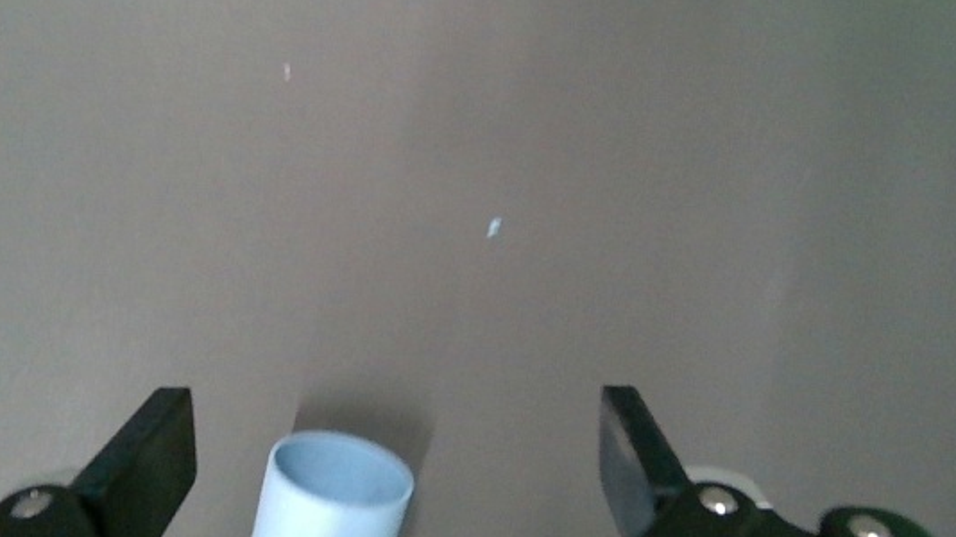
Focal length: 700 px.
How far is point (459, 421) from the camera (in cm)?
41.7
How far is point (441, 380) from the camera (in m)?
0.42
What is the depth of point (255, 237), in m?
0.40
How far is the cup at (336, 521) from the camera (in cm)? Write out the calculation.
Real size ≈ 7.2 cm
Opposite edges: (258, 506), (397, 533)
Size in pixels = √((397 − 258)² + (533 − 506)²) = 142 px
Depth = focal length × real size ÷ size in pixels = 700 × 7.2 ÷ 142 = 35.5 cm
